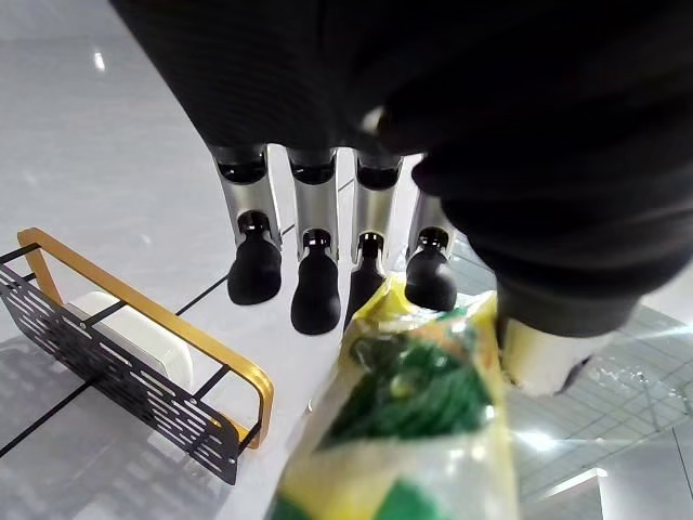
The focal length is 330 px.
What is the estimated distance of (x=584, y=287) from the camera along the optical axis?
0.207 feet

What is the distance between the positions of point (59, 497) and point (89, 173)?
0.554m

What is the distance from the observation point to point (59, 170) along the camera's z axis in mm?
587

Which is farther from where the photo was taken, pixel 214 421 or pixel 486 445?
pixel 214 421

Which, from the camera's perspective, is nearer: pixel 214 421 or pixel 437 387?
pixel 437 387

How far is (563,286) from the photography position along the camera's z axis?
0.211ft

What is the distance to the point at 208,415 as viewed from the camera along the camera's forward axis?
234mm

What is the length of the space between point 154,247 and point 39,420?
271mm

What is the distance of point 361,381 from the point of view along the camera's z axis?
0.260 feet

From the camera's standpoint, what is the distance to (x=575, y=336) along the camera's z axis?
7.5 centimetres

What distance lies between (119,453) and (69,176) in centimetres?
53.1

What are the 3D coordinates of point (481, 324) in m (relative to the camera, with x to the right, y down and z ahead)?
(0.033, 0.013, 0.086)

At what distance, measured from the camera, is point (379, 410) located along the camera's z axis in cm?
7.0

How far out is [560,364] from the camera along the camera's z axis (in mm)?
83

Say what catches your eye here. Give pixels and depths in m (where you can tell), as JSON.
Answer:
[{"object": "yellow-and-green glossy plastic packet", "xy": [417, 417], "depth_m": 0.067}, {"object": "white rectangular bar", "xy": [134, 324]}]

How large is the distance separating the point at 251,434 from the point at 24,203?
1.782 feet

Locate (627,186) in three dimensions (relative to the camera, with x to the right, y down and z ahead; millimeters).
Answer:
(41, -13, 49)
